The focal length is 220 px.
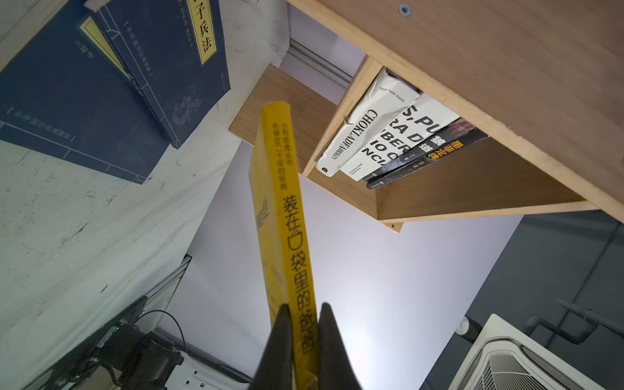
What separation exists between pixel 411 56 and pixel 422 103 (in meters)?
0.042

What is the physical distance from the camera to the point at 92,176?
0.237m

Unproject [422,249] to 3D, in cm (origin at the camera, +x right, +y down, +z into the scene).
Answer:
(40.5, 18.6, 76.5)

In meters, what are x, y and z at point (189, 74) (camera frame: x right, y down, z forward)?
(-0.140, -0.133, 0.265)

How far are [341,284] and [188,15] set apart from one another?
764 millimetres

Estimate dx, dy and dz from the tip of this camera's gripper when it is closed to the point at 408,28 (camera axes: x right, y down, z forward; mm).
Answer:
(77, -165, 69)

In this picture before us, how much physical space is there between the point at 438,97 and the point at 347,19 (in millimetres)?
87

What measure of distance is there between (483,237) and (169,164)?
37.54 inches

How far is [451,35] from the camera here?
168 millimetres

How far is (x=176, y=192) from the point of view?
1.421 feet

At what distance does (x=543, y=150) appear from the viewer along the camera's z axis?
166 millimetres

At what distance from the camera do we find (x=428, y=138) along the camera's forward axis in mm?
221

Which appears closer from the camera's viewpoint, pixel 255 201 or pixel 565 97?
pixel 255 201

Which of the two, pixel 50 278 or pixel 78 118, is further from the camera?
pixel 50 278

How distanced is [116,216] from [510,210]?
494mm

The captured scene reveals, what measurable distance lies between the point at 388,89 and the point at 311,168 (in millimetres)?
285

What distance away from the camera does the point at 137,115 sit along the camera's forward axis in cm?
23.8

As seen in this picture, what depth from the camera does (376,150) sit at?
11.22 inches

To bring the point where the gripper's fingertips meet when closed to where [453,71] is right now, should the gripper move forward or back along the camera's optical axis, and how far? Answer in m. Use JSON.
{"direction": "forward", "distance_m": 0.070}

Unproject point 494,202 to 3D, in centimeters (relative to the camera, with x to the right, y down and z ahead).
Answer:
(22.7, 1.1, 26.4)

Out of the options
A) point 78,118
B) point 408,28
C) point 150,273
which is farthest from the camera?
point 150,273

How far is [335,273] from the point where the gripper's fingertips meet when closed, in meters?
0.716

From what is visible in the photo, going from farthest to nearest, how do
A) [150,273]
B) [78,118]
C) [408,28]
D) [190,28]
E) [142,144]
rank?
[150,273] → [142,144] → [190,28] → [78,118] → [408,28]

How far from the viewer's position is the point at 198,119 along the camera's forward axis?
0.328m

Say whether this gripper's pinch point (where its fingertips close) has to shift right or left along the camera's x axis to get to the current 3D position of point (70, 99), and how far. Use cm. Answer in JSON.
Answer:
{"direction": "left", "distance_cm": 18.3}

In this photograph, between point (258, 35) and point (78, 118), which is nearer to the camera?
point (78, 118)

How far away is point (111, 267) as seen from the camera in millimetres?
351
